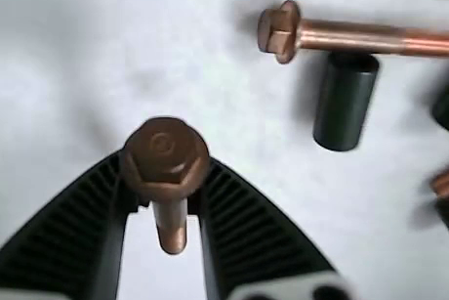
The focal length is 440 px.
(1) If the copper bolt near (165, 150) drifted to the right in the image, would it gain clearance from the black sleeve near (346, 100)? Return JSON.
Solution: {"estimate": "no"}
(2) If this photo were converted to a disparity image with closer points shown lighter, which would be lighter, the copper bolt near (165, 150) or the black sleeve near (346, 100)? Return JSON.
Solution: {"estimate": "the copper bolt"}
(3) Viewing this photo on a small screen that starts at the top and scrolls down, which of the copper bolt near (165, 150) or the black sleeve near (346, 100) comes into view last? Return JSON.
Solution: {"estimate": "the copper bolt"}
(4) Poking the copper bolt near (165, 150) so it drifts away from the black sleeve near (346, 100): left or right side, as the camera sees it? Return JSON.
Solution: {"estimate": "right"}
(5) Once the picture is rotated 180 degrees, which would have the larger top-origin y pixel value, the black sleeve near (346, 100) or the copper bolt near (165, 150)? Return JSON.
Solution: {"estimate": "the black sleeve"}
(6) Should the photographer's focus distance for the copper bolt near (165, 150) be set farther or nearer compared with that for the black sleeve near (346, 100)? Return JSON.
Solution: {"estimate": "nearer"}
